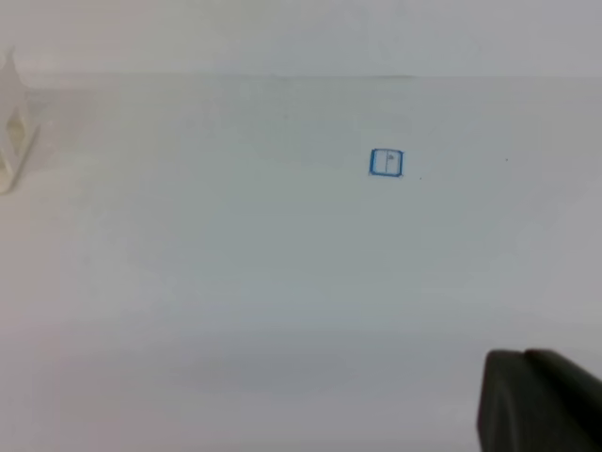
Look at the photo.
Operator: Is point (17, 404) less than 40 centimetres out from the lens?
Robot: Yes
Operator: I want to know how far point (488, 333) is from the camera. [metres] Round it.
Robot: 0.30 metres
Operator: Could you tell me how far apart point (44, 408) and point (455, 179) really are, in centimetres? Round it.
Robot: 28 centimetres
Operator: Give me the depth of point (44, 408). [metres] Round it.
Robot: 0.27 metres
